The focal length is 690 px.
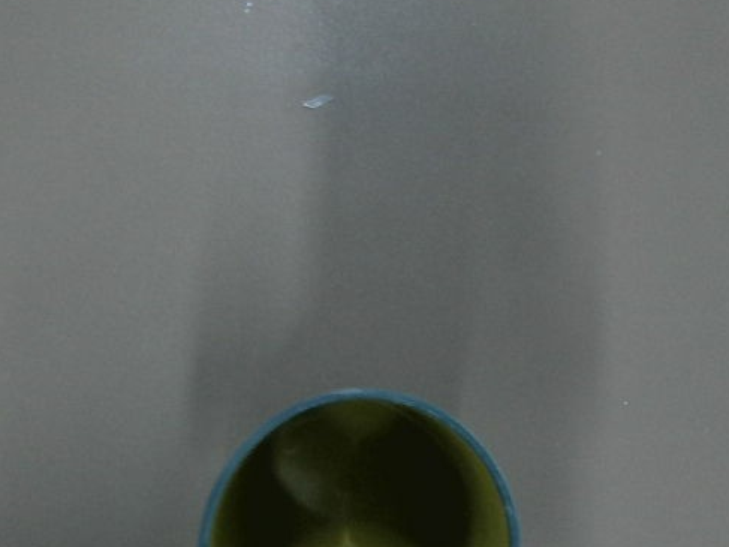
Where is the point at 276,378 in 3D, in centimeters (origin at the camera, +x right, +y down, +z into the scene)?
(-3.6, 4.3, 27.9)

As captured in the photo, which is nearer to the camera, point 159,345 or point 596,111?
point 159,345

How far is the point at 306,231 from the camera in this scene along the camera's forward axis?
289 mm

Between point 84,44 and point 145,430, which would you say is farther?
point 84,44

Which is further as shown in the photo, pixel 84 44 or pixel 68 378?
pixel 84 44

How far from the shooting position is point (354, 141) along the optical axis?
0.973 ft

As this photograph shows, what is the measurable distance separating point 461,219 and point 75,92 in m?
0.173

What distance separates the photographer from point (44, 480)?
0.267 metres

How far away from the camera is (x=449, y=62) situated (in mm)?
305

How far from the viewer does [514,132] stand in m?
0.302

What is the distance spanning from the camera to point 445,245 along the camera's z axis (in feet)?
0.959

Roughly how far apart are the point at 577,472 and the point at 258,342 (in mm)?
139

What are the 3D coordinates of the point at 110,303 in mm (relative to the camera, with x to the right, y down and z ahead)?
(-104, 12, 279)

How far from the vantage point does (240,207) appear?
289 mm

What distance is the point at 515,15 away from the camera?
310 millimetres

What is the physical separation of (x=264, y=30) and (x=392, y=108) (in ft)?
0.216

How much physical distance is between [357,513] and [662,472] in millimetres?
125

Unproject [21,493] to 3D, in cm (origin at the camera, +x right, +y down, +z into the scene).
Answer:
(-13.5, 8.7, 26.5)

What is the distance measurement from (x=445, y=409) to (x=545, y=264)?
7.4 cm

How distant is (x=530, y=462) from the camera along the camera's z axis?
0.923 feet

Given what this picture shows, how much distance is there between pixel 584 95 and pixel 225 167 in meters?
0.158
